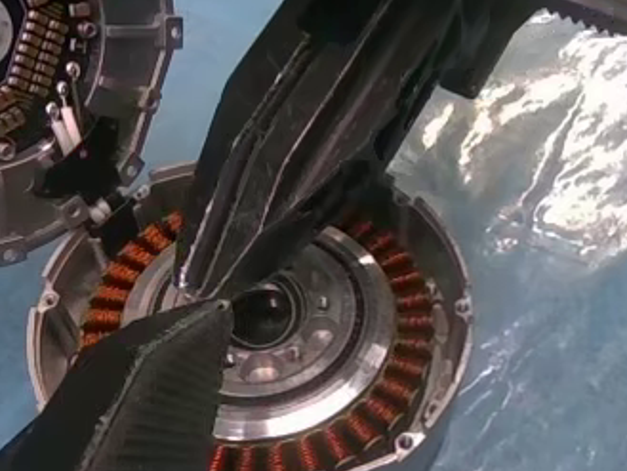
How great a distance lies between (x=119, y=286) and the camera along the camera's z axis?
0.178 metres

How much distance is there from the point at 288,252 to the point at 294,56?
3.8cm

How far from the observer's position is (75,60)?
0.564ft

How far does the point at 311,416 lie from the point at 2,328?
9.3 cm

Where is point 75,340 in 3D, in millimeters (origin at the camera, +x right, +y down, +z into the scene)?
(-53, 24, 174)

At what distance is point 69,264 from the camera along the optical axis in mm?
176

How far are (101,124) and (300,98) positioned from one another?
0.057 meters

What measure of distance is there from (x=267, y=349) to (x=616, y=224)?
0.119 metres

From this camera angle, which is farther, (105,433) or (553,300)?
(553,300)

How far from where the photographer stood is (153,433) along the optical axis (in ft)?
0.252

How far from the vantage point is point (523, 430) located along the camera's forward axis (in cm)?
17.4

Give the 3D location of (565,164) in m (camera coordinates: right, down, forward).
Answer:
(0.081, -0.023, 0.234)

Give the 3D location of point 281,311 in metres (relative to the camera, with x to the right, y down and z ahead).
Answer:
(-0.007, 0.017, 0.167)

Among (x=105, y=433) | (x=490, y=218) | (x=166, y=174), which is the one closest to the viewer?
(x=105, y=433)

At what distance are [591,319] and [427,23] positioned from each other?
0.323 ft

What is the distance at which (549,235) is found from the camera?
0.215 metres

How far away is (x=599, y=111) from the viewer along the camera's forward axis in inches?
9.93

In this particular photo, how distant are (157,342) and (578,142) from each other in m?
0.196

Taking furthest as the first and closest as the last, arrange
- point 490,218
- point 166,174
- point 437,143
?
point 437,143
point 490,218
point 166,174

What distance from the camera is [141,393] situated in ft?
0.248

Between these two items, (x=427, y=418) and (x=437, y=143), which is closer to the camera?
(x=427, y=418)

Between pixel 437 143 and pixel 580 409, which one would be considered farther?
pixel 437 143

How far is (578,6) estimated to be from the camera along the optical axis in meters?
0.130
